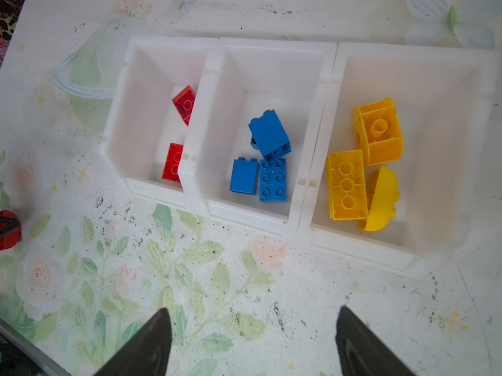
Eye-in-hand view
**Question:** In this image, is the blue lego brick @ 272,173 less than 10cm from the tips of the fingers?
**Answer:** No

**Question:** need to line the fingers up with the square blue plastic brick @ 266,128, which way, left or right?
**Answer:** Right

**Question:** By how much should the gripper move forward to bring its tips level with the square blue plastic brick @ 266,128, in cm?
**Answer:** 16.6cm

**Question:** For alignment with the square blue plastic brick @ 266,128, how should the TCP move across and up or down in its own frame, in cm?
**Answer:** 1.1cm to the right, then 4.8cm up

